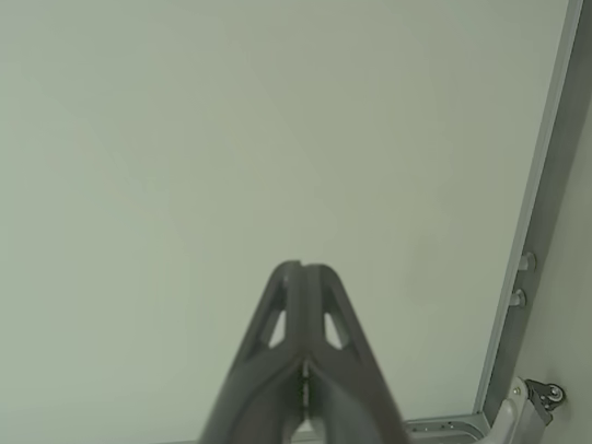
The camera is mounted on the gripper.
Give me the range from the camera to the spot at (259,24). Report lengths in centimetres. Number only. 70.1
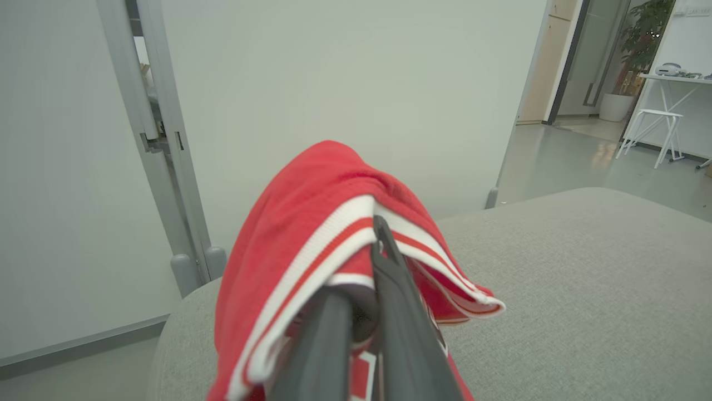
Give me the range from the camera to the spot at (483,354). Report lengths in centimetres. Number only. 28.4
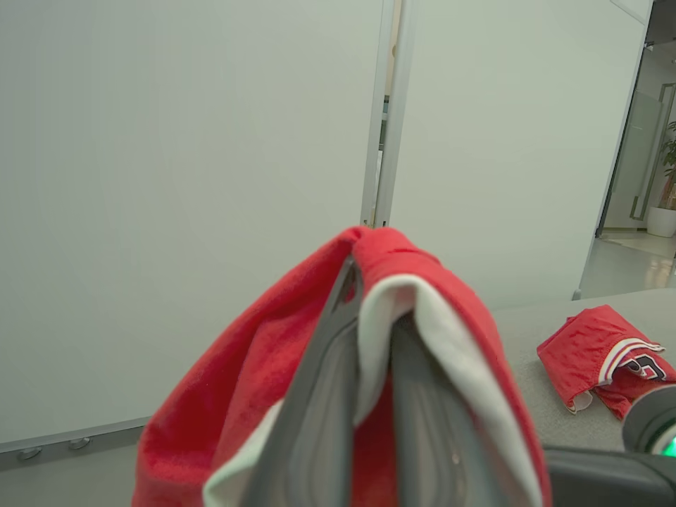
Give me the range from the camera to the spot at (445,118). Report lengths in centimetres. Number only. 84.3
